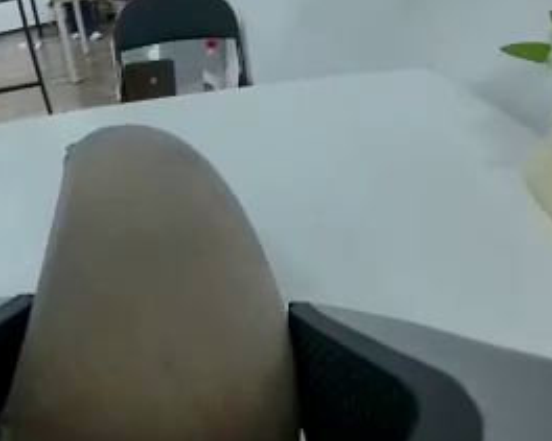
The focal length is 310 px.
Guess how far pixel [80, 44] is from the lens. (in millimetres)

2479

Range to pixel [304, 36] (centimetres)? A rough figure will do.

66

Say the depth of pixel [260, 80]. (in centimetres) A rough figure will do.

92

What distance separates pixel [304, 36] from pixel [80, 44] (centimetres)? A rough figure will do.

306

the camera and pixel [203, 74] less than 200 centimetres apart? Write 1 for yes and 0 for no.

1

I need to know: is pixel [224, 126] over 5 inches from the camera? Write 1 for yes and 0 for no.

1

